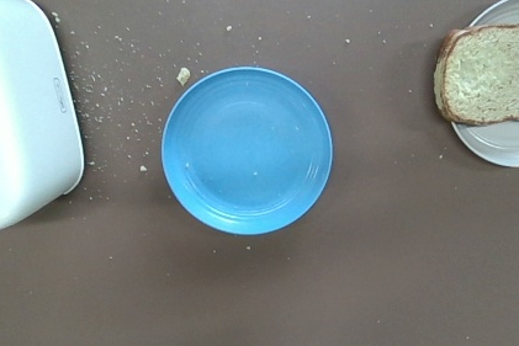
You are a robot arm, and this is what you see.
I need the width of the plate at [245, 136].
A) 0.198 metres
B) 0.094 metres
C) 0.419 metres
A) 0.198 metres
